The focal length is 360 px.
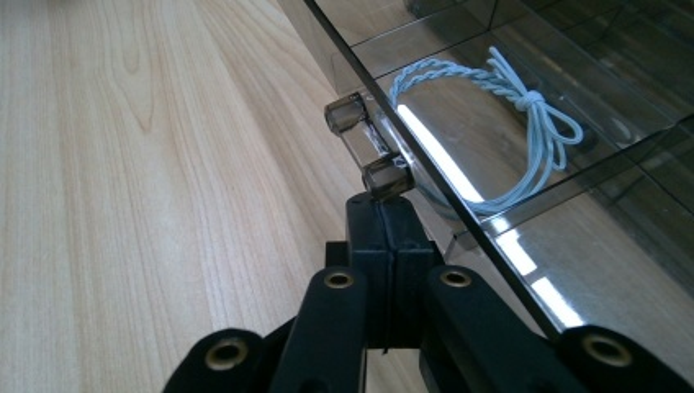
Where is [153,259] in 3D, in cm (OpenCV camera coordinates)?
(-7.7, 2.5, 14.2)

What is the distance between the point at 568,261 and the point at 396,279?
9.0cm

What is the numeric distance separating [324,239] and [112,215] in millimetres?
95

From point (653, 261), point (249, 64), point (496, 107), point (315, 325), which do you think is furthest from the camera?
point (249, 64)

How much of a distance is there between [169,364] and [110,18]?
0.222m

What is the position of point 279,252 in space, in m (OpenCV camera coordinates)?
(-0.026, 0.022, 0.139)

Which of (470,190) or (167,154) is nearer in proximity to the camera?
(470,190)

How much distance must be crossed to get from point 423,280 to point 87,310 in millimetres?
130

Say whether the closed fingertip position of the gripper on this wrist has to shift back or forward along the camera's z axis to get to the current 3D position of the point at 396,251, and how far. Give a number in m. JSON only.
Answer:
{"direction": "back", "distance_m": 0.038}

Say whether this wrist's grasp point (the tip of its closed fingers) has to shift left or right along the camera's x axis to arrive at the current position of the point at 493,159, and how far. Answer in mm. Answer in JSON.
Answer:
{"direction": "right", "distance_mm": 55}

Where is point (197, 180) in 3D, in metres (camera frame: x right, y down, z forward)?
(-0.067, -0.007, 0.159)

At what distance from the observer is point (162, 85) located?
19.2 cm

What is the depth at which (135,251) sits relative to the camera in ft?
0.473

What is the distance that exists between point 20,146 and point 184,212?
0.338ft

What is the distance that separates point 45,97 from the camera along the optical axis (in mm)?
195

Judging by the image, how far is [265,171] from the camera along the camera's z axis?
0.522 ft

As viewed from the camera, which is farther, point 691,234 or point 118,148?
point 118,148

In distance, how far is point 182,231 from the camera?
147 mm

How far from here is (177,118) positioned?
0.179 m

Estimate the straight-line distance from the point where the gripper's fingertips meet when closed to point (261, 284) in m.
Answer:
0.053

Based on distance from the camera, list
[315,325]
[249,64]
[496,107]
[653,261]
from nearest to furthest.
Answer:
1. [315,325]
2. [653,261]
3. [496,107]
4. [249,64]

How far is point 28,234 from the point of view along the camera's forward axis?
0.152 metres

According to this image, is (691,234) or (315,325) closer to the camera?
(315,325)

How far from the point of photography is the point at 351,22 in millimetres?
208

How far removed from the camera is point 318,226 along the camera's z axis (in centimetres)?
14.4

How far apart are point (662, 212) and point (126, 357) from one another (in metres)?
0.206

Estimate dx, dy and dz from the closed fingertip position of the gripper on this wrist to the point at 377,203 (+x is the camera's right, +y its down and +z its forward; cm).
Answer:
(-0.1, -0.5, -1.7)
